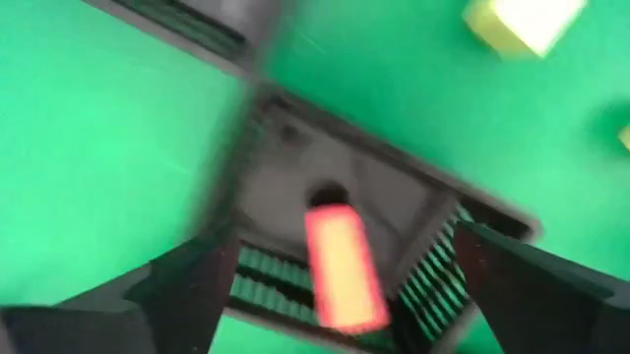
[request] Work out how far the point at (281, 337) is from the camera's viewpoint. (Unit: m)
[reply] Somewhere near 0.26 metres.
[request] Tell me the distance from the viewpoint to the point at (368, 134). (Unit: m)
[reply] Looks like 0.17 metres.
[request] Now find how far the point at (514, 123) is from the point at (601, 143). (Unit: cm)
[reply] Somewhere around 7 centimetres.
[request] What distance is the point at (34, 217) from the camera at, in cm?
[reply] That's 21 centimetres.
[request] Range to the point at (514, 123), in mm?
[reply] The depth is 212 millimetres.
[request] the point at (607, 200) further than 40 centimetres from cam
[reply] nope
